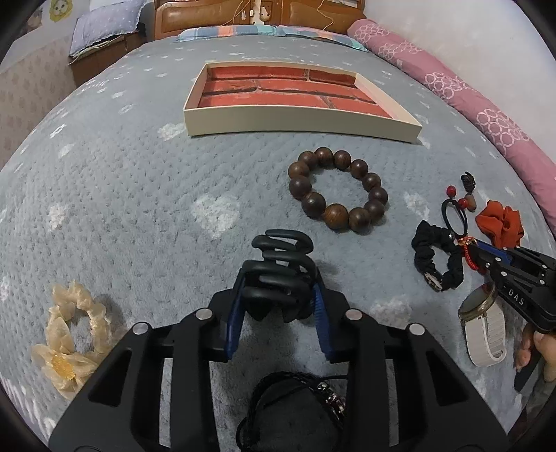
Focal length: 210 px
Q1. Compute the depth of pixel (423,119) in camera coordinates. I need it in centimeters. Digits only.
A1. 36.0

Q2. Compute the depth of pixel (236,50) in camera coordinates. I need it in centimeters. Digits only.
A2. 58.5

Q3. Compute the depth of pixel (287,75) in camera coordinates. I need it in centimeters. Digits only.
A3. 37.5

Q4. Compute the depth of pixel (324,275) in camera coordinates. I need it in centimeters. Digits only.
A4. 14.2

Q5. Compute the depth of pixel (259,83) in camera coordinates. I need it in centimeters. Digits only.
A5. 33.4

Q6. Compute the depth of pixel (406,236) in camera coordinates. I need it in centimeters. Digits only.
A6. 17.0

